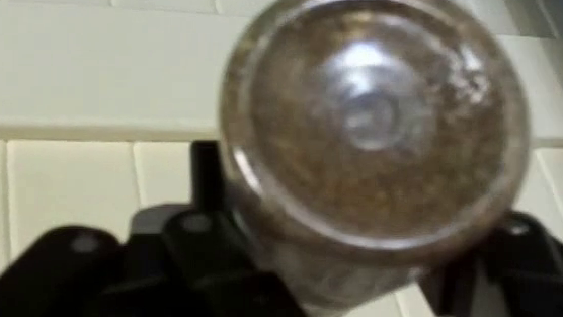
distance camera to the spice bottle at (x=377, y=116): 4.7 inches.
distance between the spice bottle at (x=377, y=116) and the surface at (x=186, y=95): 15.6 inches.
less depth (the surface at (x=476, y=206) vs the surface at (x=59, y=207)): The surface at (x=476, y=206).
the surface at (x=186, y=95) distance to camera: 19.9 inches.
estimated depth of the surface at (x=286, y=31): 4.7 inches.
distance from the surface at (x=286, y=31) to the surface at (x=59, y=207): 13.8 inches.
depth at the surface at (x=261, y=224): 4.5 inches.
